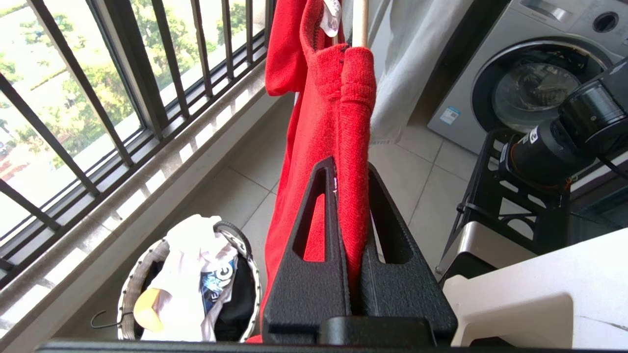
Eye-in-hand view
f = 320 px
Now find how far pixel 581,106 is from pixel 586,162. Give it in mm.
Around 90 millimetres.
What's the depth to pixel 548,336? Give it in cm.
Around 28.2 centimetres.
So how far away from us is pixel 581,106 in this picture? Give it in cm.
Around 41.2 centimetres.
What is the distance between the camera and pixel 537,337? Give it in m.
Around 0.293 metres.
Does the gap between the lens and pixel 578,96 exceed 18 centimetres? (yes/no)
Yes.
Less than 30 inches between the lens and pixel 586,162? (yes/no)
Yes.
